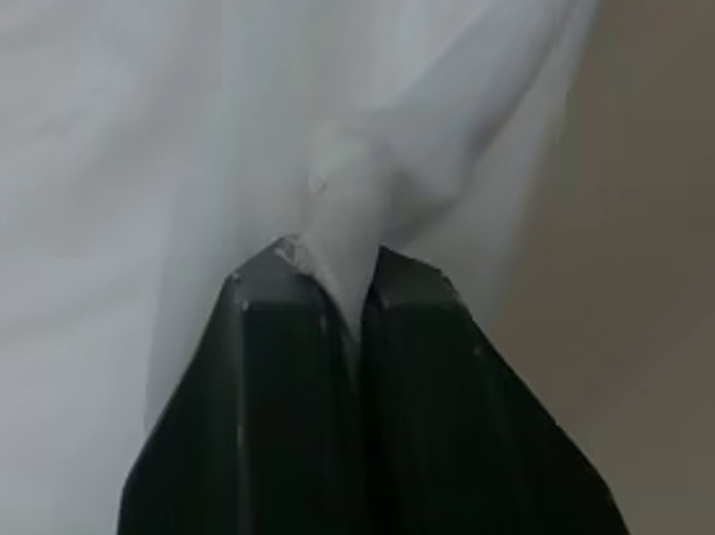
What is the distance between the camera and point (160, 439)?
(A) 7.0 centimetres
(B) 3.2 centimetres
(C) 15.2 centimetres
(A) 7.0 centimetres
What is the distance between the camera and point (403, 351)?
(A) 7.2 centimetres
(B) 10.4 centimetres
(A) 7.2 centimetres
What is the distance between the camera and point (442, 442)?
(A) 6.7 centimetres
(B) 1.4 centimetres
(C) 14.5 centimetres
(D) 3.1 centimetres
(A) 6.7 centimetres
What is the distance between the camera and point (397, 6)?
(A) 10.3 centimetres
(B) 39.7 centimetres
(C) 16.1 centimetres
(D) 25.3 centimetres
(A) 10.3 centimetres
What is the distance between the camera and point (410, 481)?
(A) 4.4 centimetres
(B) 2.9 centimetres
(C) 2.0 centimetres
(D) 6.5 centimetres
(D) 6.5 centimetres
